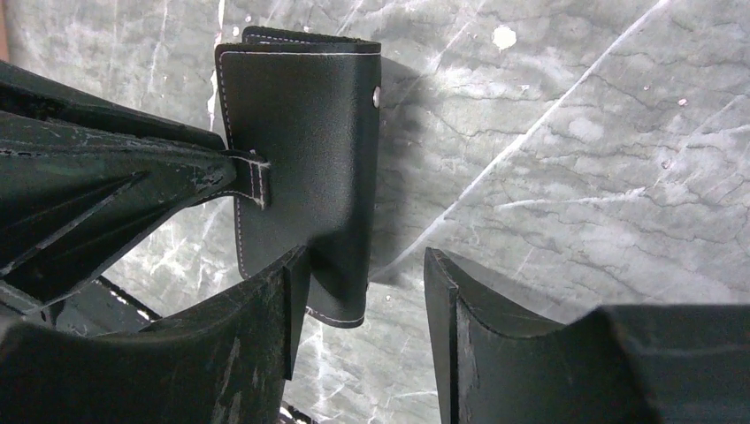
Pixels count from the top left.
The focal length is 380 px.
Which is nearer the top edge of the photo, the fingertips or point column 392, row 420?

the fingertips

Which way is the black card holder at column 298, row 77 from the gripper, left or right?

left

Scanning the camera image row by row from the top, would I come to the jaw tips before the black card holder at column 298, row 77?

no

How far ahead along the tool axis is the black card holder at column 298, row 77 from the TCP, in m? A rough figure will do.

0.03m

